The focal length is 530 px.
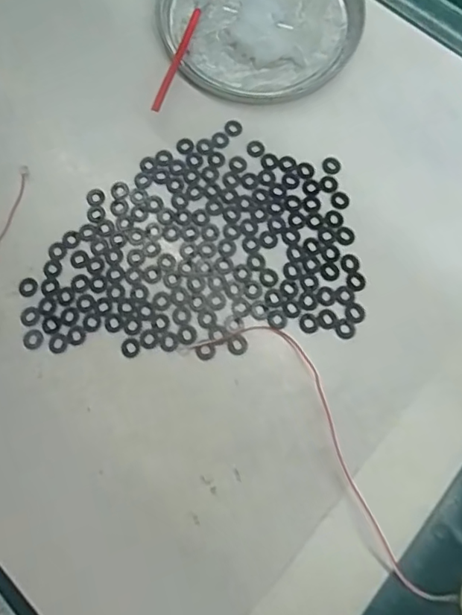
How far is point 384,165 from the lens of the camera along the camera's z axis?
1.055 ft

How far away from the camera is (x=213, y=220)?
1.002 feet

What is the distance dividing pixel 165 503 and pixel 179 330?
3.22 inches

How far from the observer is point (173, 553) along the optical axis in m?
0.285

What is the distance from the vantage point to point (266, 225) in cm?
30.8

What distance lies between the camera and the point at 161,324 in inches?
11.72

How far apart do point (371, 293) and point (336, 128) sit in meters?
0.100

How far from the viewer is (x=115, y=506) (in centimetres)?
28.4

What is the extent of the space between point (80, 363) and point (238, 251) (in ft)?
0.346

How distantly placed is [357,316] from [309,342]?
3.0 centimetres

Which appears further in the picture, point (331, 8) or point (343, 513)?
point (331, 8)

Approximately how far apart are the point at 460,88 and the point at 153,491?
0.294 metres

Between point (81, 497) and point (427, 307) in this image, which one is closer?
point (81, 497)

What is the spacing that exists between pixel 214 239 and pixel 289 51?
0.133 metres

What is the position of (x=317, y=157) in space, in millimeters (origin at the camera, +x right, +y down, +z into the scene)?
(52, -91, 314)

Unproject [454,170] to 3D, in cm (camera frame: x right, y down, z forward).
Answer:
(13.2, -8.4, 32.5)

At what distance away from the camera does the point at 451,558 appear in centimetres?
29.7

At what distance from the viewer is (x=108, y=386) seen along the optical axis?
0.291 meters

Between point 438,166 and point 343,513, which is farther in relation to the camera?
point 438,166

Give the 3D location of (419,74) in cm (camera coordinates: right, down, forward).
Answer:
(12.0, -14.8, 32.8)

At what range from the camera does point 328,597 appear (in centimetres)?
29.1
